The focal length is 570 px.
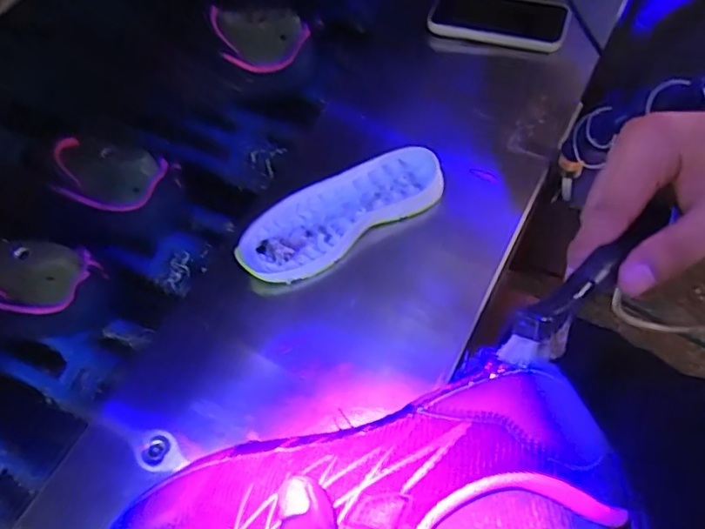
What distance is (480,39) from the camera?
0.650 m

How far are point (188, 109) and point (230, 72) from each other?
7.9cm

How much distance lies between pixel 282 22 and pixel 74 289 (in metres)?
0.362

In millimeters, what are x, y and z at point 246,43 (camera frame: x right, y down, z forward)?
(-118, -246, 633)

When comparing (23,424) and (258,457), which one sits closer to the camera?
(258,457)

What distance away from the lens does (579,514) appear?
0.694 ft

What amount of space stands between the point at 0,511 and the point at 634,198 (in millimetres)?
524

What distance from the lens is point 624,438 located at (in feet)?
1.470

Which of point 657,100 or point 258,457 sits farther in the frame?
point 657,100

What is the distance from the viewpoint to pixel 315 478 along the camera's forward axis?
0.241 m

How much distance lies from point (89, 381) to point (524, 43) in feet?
1.881

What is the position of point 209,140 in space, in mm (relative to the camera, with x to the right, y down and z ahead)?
(-169, -146, 669)

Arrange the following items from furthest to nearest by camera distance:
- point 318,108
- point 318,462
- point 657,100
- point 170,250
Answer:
1. point 318,108
2. point 170,250
3. point 657,100
4. point 318,462

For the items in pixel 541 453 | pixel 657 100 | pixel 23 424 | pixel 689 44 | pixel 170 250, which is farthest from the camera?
pixel 689 44

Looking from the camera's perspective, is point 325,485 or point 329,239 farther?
point 329,239

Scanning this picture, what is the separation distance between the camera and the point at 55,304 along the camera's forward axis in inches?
19.84

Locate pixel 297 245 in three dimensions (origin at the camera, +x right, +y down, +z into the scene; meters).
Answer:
(-0.050, -0.017, 0.515)

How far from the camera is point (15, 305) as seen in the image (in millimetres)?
500

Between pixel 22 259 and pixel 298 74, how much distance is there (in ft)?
1.170

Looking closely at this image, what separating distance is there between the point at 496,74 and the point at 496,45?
0.116 feet

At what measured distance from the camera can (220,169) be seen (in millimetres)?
651

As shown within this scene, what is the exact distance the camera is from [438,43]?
2.215 feet

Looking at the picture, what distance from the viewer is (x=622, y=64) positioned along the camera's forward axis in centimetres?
93.7
